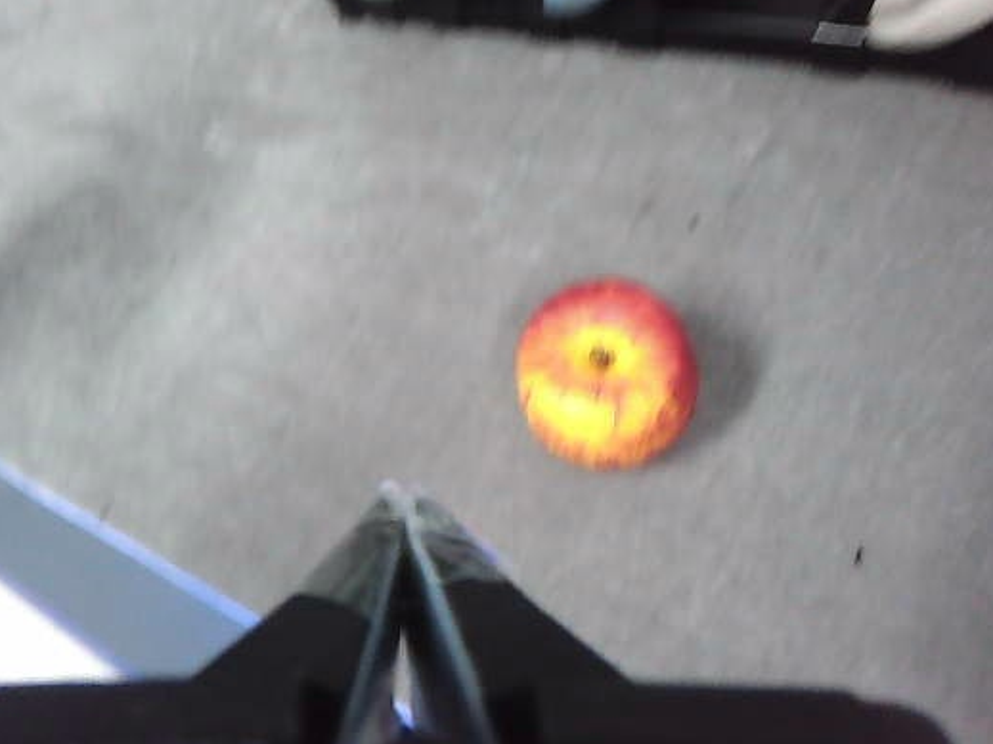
Moving straight along its axis, the tool tip reaches the level of the apple at (609, 377) after 17.5 cm.
To grasp the apple at (609, 377), the jaws have to slide right.
